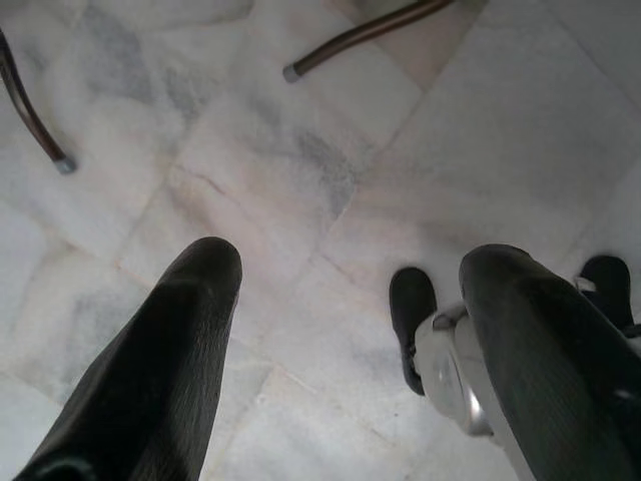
1. Which is farther away in this picture, the spot at 542,272 or the spot at 544,231? Use a full sentence.
Between the spot at 542,272 and the spot at 544,231, the one lying at greater depth is the spot at 544,231.
2. Work out how far the spot at 183,42 is from the camera's viewpoint. Report lengths in cm. Use a full sentence.
The spot at 183,42 appears at a camera distance of 64.9 cm.
3. What's the distance from my viewpoint to the spot at 267,141? Report lengths in cm. Use a full sentence.
The spot at 267,141 appears at a camera distance of 63.8 cm.
4. Between the spot at 268,175 and the spot at 544,231, how far is it? Report lengths in cm. Use a full sentence.
The distance of the spot at 544,231 from the spot at 268,175 is about 42.6 cm.
5. What's the depth of the spot at 268,175 in this frame? Report lengths in cm. Use a full sentence.
The z-distance from the camera to the spot at 268,175 is 63.9 cm.
6. I'd like the distance from the camera to the spot at 342,44. Report lengths in cm. Use a full sentence.
Looking through the camera, the spot at 342,44 is about 57.7 cm away.
7. Please report the distance between the lens and the spot at 387,247. Report lengths in cm. Use a full sentence.
From the lens, the spot at 387,247 is about 62.5 cm away.
